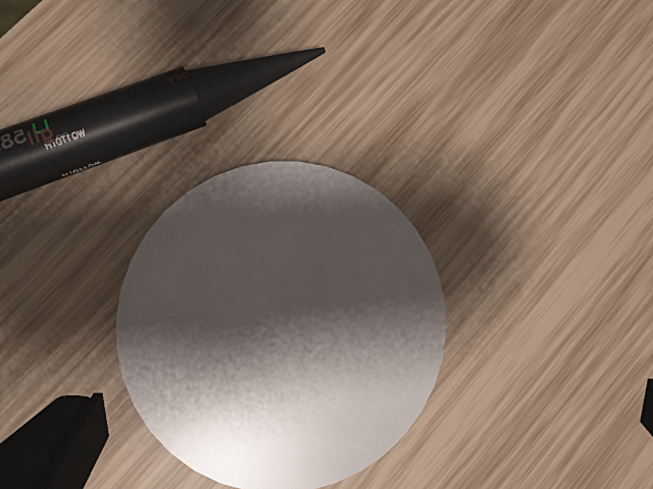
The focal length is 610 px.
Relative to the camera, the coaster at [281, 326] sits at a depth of nineteen centimetres.
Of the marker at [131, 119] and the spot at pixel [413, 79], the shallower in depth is the marker at [131, 119].
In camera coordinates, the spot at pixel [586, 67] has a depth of twenty-one centimetres.
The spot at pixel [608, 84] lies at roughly twenty-one centimetres from the camera.
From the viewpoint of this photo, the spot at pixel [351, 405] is nineteen centimetres away.
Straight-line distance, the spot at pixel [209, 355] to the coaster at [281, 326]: two centimetres.
